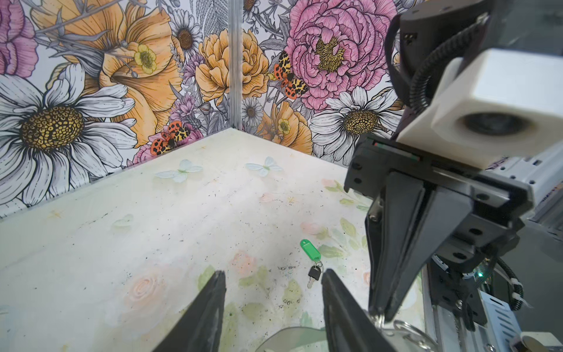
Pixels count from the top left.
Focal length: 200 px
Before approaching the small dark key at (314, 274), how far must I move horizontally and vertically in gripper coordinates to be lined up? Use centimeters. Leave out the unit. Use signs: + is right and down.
6.7, 21.5
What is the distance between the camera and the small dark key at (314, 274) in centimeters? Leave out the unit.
33.9
